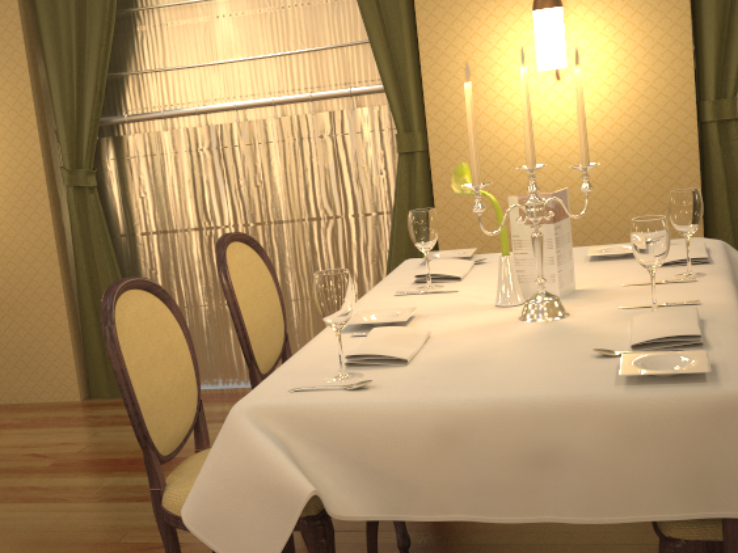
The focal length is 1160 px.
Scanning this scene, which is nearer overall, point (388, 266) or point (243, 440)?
point (243, 440)

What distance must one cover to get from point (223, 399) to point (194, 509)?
303 cm

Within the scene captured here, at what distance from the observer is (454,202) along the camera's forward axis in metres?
5.01

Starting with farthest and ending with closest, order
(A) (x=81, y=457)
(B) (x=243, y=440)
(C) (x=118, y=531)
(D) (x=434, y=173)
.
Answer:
(D) (x=434, y=173) → (A) (x=81, y=457) → (C) (x=118, y=531) → (B) (x=243, y=440)

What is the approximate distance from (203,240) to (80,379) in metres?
0.93

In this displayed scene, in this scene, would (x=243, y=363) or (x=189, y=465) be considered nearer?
(x=189, y=465)

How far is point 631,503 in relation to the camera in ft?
7.09

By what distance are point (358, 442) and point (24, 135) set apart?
3682mm

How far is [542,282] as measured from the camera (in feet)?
9.25

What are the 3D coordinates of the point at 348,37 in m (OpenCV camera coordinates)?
(-0.10, -1.07, 5.22)

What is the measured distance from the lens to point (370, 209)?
208 inches

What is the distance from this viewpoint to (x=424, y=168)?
5.04 meters

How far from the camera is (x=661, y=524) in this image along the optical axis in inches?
91.5

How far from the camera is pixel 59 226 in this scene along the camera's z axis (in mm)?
5535

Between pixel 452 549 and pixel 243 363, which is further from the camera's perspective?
pixel 243 363

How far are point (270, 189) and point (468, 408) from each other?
10.9 ft

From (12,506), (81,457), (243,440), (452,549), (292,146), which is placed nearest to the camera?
(243,440)

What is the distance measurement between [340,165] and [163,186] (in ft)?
2.88

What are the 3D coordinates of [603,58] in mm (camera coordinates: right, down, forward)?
(939, -877, 4768)

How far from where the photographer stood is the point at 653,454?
2139 millimetres

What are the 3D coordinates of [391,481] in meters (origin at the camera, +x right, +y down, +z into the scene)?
(0.04, 0.40, 2.26)

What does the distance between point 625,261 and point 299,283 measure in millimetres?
2234

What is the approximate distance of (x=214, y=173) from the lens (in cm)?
543
